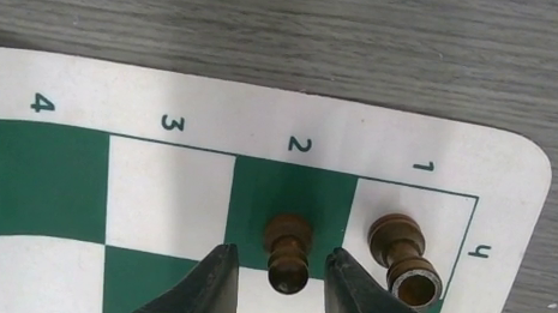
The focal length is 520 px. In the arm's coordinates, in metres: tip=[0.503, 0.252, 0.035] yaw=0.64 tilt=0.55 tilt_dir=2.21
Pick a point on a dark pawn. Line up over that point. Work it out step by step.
Dark pawn: pixel (287, 246)
Going straight down, the gripper lands at: (277, 255)
Error right in the image: about 0.004 m
Error up in the image: about 0.003 m
Image right, in the arm's axes = (cos(yaw), sin(yaw)) = (cos(0.64), sin(0.64)) = (0.802, 0.597)
Image up, in the arm's axes = (-sin(yaw), cos(yaw)) = (-0.597, 0.802)
Move = error right * image right + error up * image up = 0.004 * (0.802, 0.597) + 0.003 * (-0.597, 0.802) = (0.001, 0.005) m
New position = tip + move = (0.503, 0.252) + (0.001, 0.005) = (0.504, 0.257) m
Length of the move = sqrt(0.001^2 + 0.005^2) = 0.005 m
Already lined up (within 0.02 m)? 0.005 < 0.02, so yes
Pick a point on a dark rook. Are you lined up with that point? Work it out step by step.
Dark rook: pixel (402, 253)
Going straight down, the gripper lands at: (277, 255)
Error right in the image: about 0.035 m
Error up in the image: about 0.002 m
Image right, in the arm's axes = (cos(yaw), sin(yaw)) = (cos(0.64), sin(0.64)) = (0.802, 0.597)
Image up, in the arm's axes = (-sin(yaw), cos(yaw)) = (-0.597, 0.802)
Move = error right * image right + error up * image up = 0.035 * (0.802, 0.597) + 0.002 * (-0.597, 0.802) = (0.027, 0.022) m
New position = tip + move = (0.503, 0.252) + (0.027, 0.022) = (0.530, 0.274) m
Length of the move = sqrt(0.027^2 + 0.022^2) = 0.035 m
Lined up (within 0.02 m)? 0.035 >= 0.02, so no
